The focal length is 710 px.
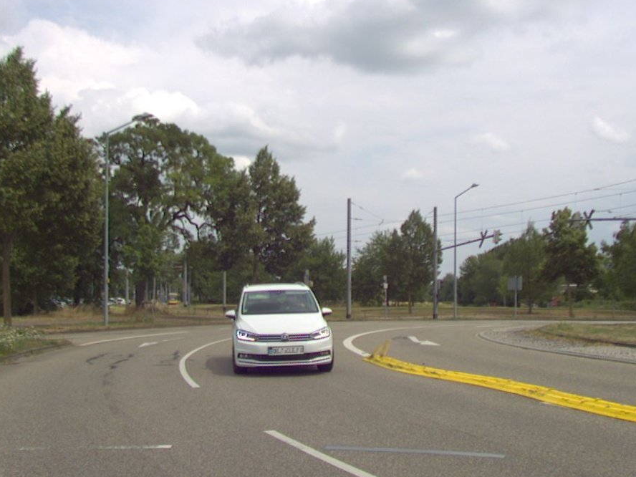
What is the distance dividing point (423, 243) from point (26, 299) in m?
35.6

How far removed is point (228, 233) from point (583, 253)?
3064cm

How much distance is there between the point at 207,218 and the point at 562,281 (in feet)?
105

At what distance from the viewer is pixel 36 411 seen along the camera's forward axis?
9542 mm

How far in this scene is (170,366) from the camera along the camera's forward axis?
16770 mm

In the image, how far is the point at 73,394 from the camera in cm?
1135

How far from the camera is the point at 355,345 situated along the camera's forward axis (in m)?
24.0

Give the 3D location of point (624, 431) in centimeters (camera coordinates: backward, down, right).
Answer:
(-774, 202, 327)

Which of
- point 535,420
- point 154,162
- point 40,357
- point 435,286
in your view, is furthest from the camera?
point 435,286

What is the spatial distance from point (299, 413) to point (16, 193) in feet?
74.0

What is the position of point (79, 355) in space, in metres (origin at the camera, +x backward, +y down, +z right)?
(-21.18, 3.45, -7.29)

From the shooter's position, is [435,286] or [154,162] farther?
[435,286]

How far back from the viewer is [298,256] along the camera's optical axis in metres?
48.6

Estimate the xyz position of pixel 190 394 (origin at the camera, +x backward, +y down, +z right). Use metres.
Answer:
(-11.27, 2.44, -2.05)

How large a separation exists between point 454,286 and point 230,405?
49502 millimetres

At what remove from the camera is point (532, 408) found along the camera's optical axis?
9487mm

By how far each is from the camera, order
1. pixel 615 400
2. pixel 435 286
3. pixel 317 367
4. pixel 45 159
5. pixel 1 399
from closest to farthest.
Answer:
1. pixel 615 400
2. pixel 1 399
3. pixel 317 367
4. pixel 45 159
5. pixel 435 286

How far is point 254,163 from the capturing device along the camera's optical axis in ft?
159

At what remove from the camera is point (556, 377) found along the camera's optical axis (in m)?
13.3

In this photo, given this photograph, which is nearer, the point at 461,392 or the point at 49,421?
the point at 49,421

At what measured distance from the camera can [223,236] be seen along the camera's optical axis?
46.1 meters

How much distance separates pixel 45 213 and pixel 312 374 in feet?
62.4

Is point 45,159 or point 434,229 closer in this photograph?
point 45,159
